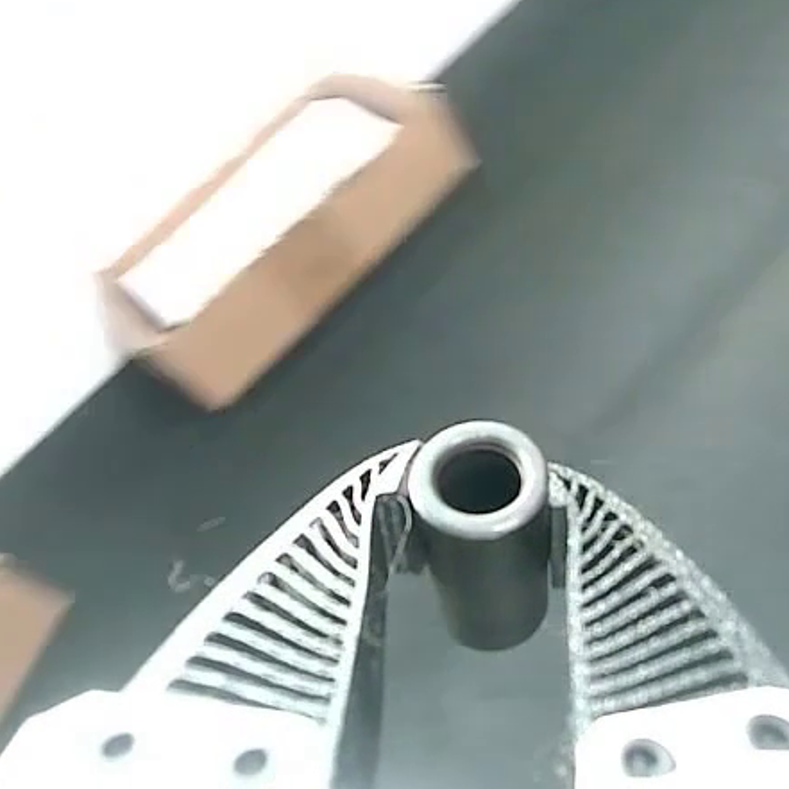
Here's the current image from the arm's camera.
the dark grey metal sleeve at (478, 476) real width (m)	0.019
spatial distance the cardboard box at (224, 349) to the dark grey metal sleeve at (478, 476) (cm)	36.3
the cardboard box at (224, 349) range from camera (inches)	18.0
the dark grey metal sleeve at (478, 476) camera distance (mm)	128
